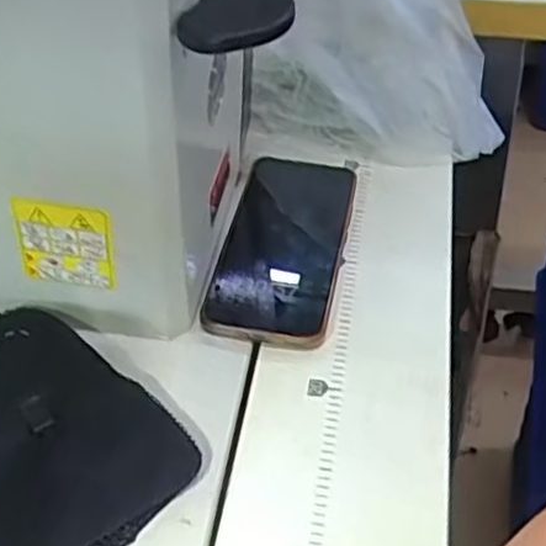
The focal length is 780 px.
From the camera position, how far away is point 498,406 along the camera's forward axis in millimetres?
1310

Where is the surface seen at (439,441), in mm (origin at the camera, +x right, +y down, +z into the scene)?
(91, 92, 426)

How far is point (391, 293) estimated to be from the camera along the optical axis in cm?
49.2

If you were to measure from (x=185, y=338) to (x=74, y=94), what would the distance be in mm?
175

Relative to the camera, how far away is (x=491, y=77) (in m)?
1.022

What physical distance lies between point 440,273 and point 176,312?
17.7cm

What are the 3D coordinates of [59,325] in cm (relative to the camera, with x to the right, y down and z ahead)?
(-11.6, 2.9, 44.4)

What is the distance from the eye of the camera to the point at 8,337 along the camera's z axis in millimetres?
436

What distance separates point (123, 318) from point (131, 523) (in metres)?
0.121

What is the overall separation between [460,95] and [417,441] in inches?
10.09

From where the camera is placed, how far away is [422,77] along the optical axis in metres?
0.552

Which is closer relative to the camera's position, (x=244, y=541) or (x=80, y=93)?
(x=80, y=93)

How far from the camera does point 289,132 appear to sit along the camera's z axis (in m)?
0.600

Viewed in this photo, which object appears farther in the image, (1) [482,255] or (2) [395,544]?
(1) [482,255]

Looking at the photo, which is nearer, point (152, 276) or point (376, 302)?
point (152, 276)

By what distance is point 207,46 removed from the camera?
0.320 meters

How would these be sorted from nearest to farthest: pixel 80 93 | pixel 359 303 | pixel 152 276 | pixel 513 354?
pixel 80 93 < pixel 152 276 < pixel 359 303 < pixel 513 354

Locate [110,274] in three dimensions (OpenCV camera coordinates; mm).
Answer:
(-87, 0, 430)

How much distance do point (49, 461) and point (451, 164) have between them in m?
0.351

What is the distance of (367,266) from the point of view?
508 millimetres

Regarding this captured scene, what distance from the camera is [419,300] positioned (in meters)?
0.492

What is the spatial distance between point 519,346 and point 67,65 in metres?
1.202

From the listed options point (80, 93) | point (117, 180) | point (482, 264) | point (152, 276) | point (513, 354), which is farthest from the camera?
point (513, 354)
